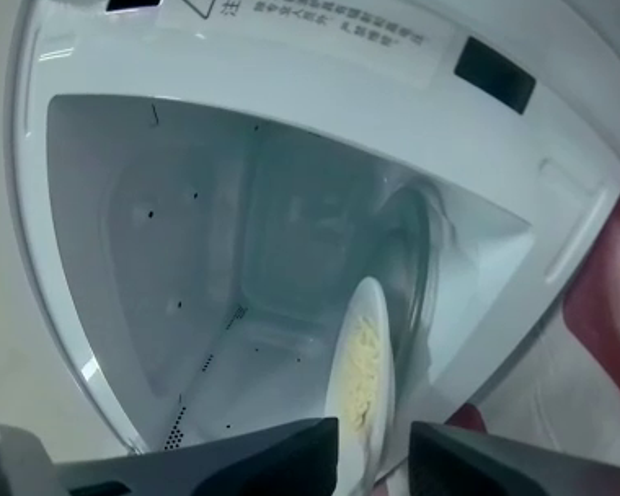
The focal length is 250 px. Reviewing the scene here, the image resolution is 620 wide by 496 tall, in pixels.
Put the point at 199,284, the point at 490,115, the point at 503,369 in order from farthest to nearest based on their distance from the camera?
the point at 199,284, the point at 503,369, the point at 490,115

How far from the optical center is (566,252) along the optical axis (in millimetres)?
56

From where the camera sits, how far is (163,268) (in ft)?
0.783

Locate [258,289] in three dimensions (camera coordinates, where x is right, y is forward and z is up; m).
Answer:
(-0.082, 0.393, -0.064)

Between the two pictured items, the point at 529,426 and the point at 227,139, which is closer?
the point at 529,426

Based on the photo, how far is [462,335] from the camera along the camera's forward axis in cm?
8.2

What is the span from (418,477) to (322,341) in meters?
0.309

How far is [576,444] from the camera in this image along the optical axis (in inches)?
1.52

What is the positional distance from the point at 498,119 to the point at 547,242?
43 millimetres

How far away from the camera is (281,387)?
30.6 centimetres

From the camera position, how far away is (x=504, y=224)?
0.221ft

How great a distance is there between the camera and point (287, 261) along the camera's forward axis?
0.366 metres

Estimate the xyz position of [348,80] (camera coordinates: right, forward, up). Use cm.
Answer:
(0.7, 5.4, 4.0)

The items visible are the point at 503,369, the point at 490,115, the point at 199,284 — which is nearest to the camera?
the point at 490,115

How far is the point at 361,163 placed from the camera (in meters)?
0.296

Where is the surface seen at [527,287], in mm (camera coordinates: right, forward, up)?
(76, 64, -11)

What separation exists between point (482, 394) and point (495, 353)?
43mm

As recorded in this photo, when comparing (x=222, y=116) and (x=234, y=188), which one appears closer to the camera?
(x=222, y=116)

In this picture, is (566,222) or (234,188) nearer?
(566,222)

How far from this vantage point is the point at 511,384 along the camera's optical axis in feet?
0.271

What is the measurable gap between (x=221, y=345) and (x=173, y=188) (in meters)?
0.222

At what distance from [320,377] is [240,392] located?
108mm
